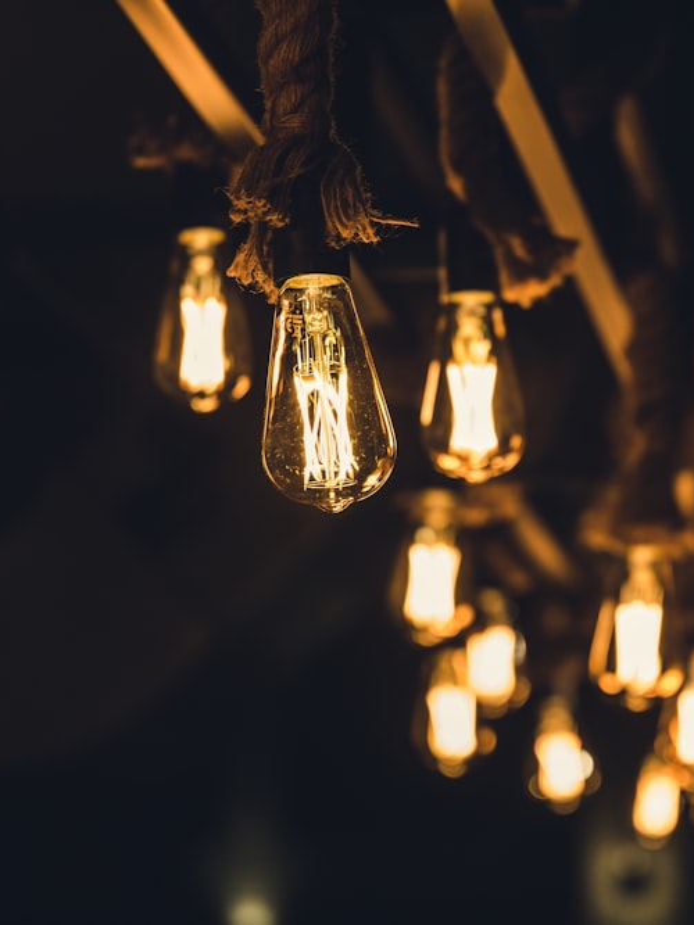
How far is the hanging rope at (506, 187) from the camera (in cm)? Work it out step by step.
Endpoints: (439, 58), (562, 282)
Real span ≈ 30.5 cm
Apparent span = √((562 - 439)² + (282 - 58)²) = 256 px
Focal length ≈ 1650 px
Depth = focal length · real span / apparent span = 1650 · 30.5 / 256 = 196.6 cm
